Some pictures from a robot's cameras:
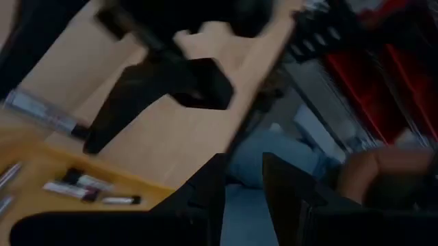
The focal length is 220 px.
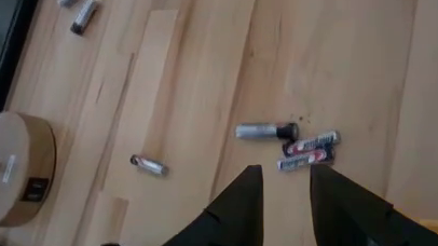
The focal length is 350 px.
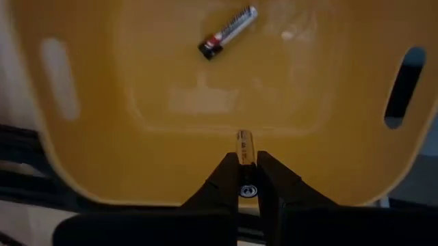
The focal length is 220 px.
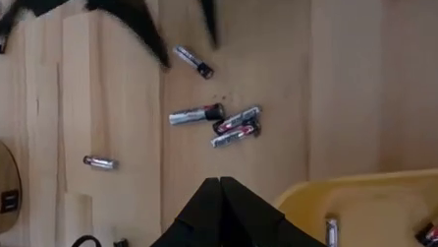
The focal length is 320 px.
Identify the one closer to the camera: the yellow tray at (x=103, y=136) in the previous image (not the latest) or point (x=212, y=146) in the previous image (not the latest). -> yellow tray at (x=103, y=136) in the previous image (not the latest)
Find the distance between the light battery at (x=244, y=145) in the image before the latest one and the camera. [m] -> 0.107
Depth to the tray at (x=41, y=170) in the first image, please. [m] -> 0.223
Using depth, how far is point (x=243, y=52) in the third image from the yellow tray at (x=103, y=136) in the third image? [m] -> 0.124
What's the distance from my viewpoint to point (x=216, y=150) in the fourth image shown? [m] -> 0.284
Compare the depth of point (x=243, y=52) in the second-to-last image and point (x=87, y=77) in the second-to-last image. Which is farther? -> point (x=243, y=52) in the second-to-last image
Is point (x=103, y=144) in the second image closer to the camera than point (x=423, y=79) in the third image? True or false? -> False.
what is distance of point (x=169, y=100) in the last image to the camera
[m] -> 0.302
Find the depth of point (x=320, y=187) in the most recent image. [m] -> 0.242
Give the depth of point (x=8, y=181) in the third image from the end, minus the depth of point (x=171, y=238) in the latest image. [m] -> 0.352
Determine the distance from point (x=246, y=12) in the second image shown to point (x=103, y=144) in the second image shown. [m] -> 0.207
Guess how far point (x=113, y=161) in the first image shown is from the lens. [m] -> 0.266
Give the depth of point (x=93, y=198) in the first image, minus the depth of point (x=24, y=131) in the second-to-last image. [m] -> 0.033
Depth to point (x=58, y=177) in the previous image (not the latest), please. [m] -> 0.197
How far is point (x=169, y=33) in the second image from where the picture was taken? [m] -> 0.374
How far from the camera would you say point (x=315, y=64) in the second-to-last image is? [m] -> 0.178
